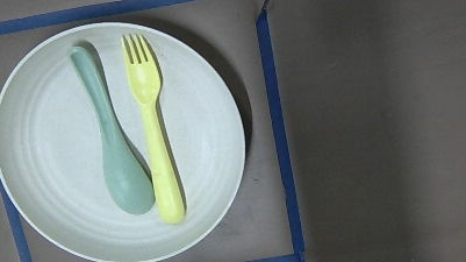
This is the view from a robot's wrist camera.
The true width of the plate near 45,126 is twenty centimetres.
